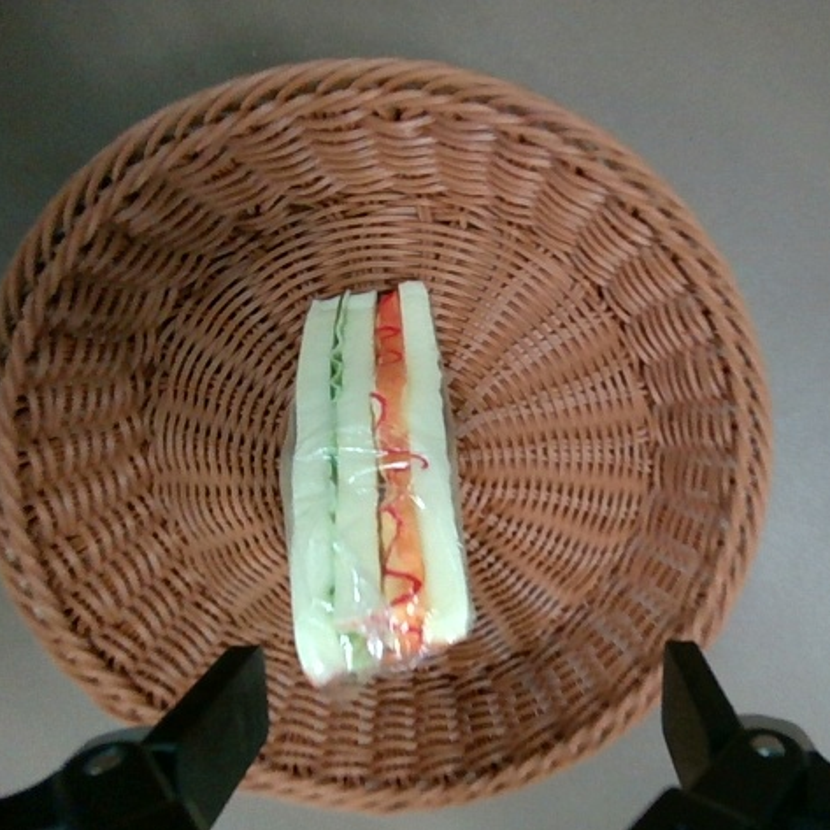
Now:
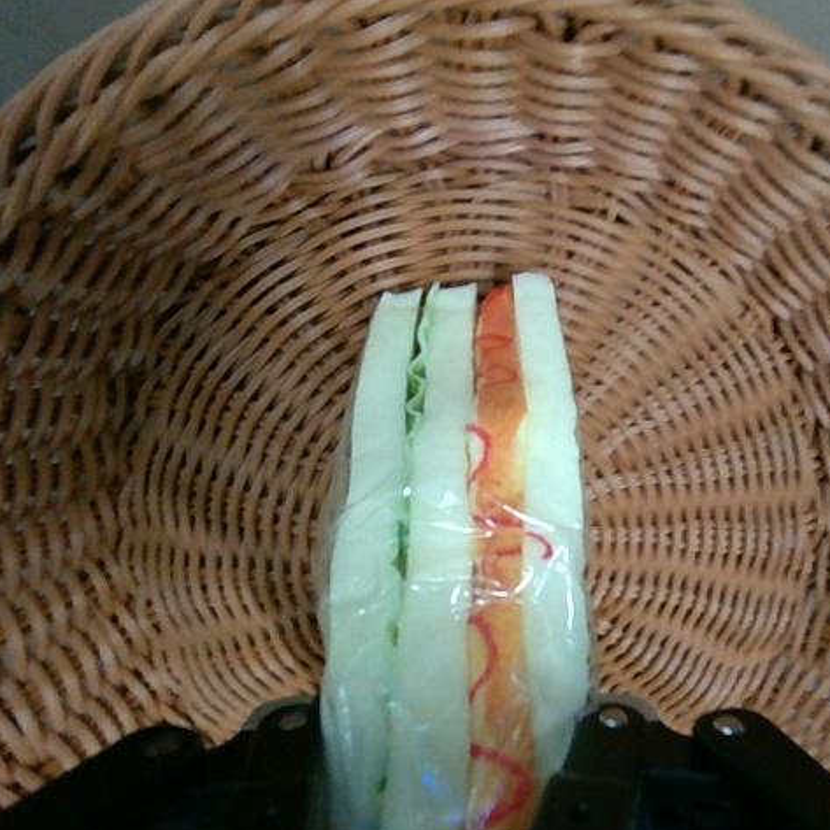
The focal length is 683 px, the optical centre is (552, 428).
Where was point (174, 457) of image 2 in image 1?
[181, 421]
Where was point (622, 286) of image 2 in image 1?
[478, 275]
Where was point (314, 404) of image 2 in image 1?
[269, 378]
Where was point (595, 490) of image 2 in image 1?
[473, 423]
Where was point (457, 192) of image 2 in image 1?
[351, 220]
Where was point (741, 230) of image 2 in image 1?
[557, 227]
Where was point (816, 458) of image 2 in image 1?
[644, 387]
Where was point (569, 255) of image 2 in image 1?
[436, 256]
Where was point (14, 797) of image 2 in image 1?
[105, 643]
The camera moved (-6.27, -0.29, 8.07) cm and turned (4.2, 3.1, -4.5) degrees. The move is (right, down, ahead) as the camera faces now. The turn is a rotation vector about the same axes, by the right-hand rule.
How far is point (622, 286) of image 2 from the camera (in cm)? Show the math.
Match in image 1: (478, 275)
Lens distortion: small
With the camera's turn undone = (478, 275) rotated by (-4.2, -3.1, 4.5) degrees = (452, 319)
Shift in x = 452 - 622 = -170 px
Pixels from centre = 452 - 552 = -100 px
Depth = (focal length * move right - pixels from centre * move ahead) / shift = (683 * (-6.27) - (-100) * 8.07) / (-170) = (-4282.41 - (-807)) / (-170) = -3475.41 / (-170) = 20.4 cm
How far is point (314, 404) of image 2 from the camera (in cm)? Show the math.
Match in image 1: (269, 378)
Lens distortion: small
With the camera's turn undone = (269, 378) rotated by (-4.2, -3.1, 4.5) degrees = (229, 404)
Shift in x = 229 - 314 = -85 px
Pixels from centre = 229 - 552 = -323 px
Depth = (focal length * move right - pixels from centre * move ahead) / shift = (683 * (-6.27) - (-323) * 8.07) / (-85) = (-4282.41 - (-2606.61)) / (-85) = -1675.8 / (-85) = 19.7 cm
